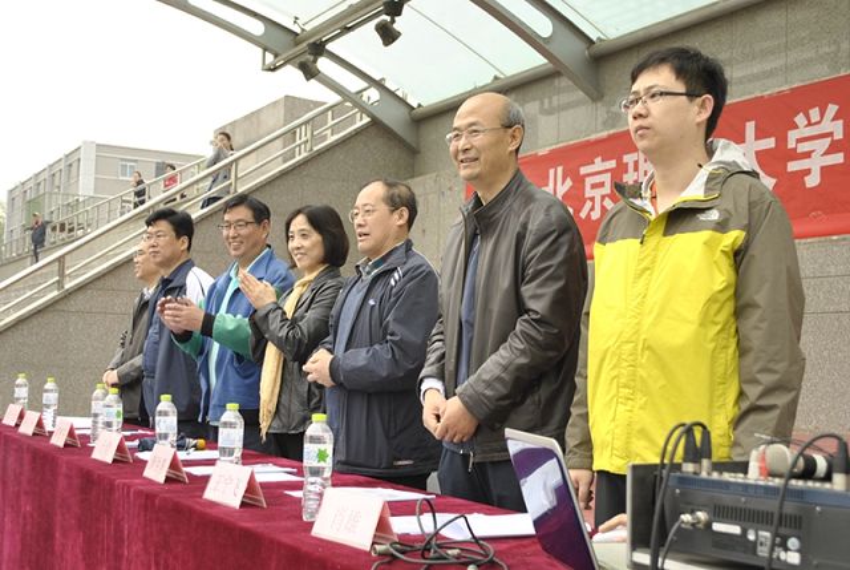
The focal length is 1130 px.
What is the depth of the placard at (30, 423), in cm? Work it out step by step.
Endpoints: (17, 430), (46, 430)
Actual size ≈ 11.7 cm
Apparent size = 46 - 17 = 29 px
Depth = focal length · actual size / apparent size = 1130 · 11.7 / 29 = 455.9 cm
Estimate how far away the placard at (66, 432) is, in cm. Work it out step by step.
Endpoints: (49, 441), (80, 441)
Actual size ≈ 11.2 cm
Apparent size = 80 - 49 = 31 px
Depth = focal length · actual size / apparent size = 1130 · 11.2 / 31 = 408.3 cm
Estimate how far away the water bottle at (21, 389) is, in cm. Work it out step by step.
Endpoints: (24, 373), (23, 408)
Actual size ≈ 15.5 cm
Apparent size = √((24 - 23)² + (408 - 373)²) = 35 px
Depth = focal length · actual size / apparent size = 1130 · 15.5 / 35 = 500.4 cm
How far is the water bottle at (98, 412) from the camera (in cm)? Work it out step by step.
Endpoints: (101, 382), (91, 443)
Actual size ≈ 23.0 cm
Apparent size = √((101 - 91)² + (443 - 382)²) = 62 px
Depth = focal length · actual size / apparent size = 1130 · 23.0 / 62 = 419.2 cm
